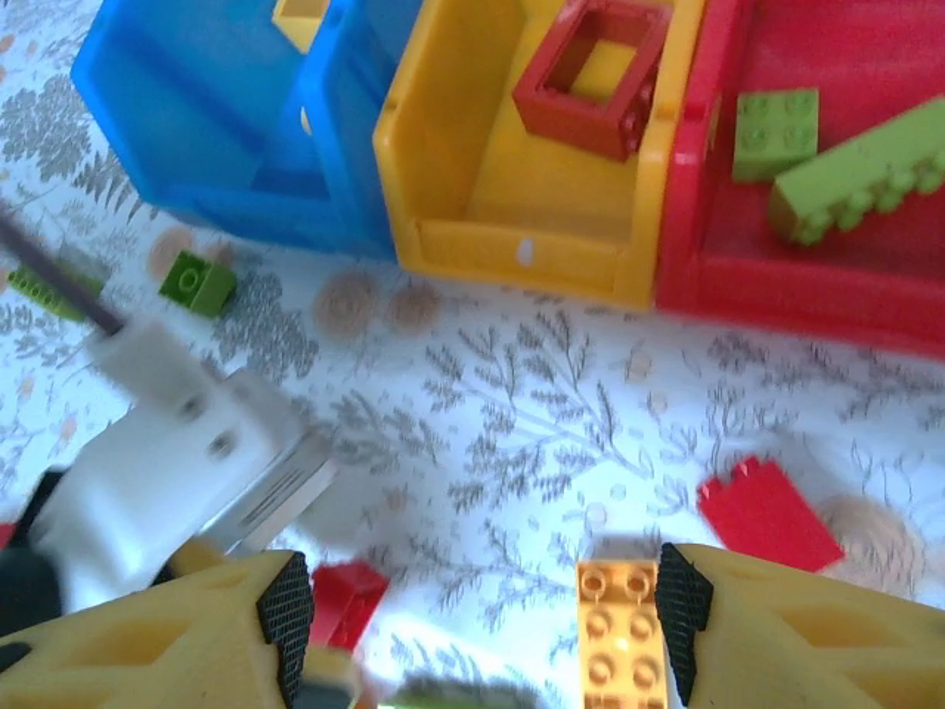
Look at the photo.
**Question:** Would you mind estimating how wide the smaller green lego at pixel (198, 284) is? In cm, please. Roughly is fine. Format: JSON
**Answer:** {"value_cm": 4}

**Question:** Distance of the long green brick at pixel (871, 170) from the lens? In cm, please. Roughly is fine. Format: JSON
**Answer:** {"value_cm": 21}

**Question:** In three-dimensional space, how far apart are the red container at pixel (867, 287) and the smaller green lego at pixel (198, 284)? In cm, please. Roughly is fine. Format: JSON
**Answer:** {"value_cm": 33}

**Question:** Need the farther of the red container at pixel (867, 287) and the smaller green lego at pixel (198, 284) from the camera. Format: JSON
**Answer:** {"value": "smaller green lego"}

